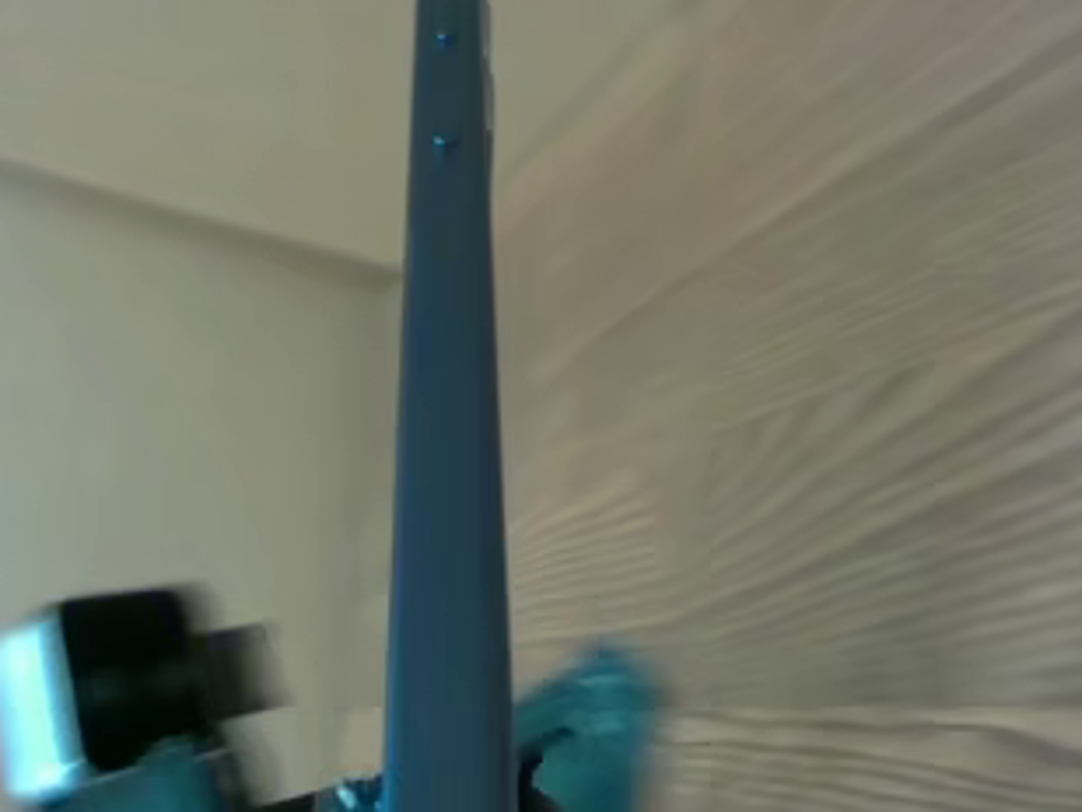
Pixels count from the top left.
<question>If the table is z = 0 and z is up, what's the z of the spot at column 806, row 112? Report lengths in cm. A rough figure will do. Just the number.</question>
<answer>0</answer>
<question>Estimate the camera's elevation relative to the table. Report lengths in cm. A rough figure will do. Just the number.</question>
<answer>29</answer>
